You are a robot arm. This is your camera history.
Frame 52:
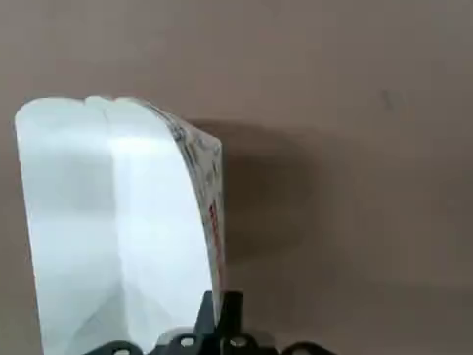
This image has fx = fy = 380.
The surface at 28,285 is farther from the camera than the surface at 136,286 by 4.9 centimetres.
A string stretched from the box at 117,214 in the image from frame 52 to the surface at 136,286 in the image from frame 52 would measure 3.9 centimetres.
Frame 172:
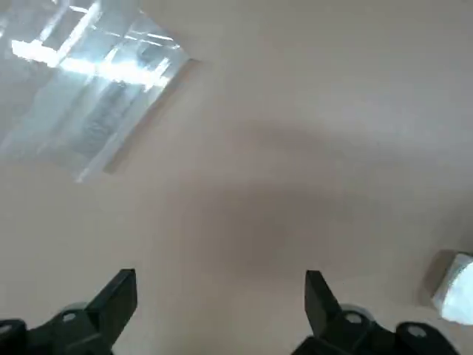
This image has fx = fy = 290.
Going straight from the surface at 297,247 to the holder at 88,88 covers 43.0 centimetres.
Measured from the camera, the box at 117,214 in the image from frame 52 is 19.3 centimetres away.
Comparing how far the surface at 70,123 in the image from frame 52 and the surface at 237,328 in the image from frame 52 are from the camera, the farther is the surface at 70,123 in the image from frame 52.
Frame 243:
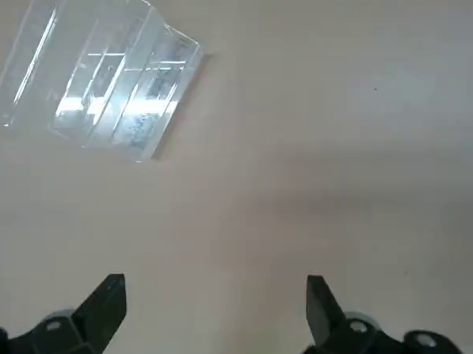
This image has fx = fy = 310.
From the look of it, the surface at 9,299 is 67.0 centimetres from the camera.
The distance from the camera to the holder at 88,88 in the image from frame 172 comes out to 42.1 centimetres.
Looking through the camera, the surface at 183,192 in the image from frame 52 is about 18.9 centimetres away.
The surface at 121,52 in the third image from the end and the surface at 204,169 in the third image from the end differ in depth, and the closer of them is the surface at 204,169 in the third image from the end.
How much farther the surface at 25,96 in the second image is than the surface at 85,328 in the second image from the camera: 30.6 centimetres.
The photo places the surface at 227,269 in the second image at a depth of 52.9 centimetres.
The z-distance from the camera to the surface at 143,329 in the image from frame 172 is 55.2 centimetres.
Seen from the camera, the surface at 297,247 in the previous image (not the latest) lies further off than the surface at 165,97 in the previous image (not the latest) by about 7.4 centimetres.
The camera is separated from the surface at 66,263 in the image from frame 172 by 51.1 centimetres.
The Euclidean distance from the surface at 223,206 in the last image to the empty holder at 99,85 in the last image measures 32.2 centimetres.
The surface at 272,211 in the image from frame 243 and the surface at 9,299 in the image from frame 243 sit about 61.3 centimetres from each other.
